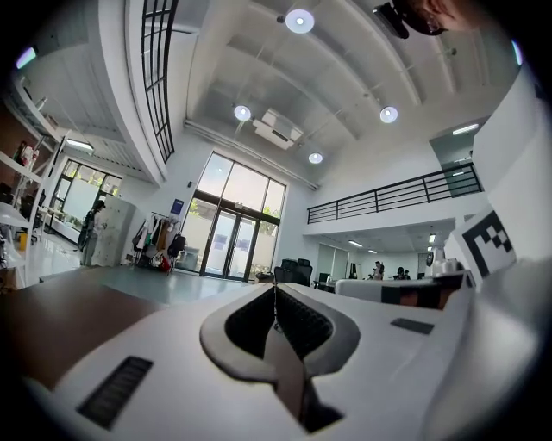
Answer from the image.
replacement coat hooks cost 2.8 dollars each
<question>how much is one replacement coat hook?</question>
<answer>one replacement coat hook costs 2.8 dollars.</answer>
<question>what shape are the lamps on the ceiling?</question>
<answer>the ceiling lamps are round.</answer>
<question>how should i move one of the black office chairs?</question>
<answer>hold it by the backrest and roll or slide it slowly so it doesn't tip.</answer>
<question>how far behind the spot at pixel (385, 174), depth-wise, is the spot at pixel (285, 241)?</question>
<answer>1.88 m</answer>
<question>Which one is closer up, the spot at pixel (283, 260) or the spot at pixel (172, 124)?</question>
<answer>the spot at pixel (283, 260)</answer>
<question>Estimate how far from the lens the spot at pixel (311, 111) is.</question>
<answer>3.62 m</answer>
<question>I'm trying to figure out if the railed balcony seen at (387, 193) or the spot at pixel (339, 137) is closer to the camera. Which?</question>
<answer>the railed balcony seen at (387, 193)</answer>
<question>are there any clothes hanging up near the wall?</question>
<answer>yes, on a rack</answer>
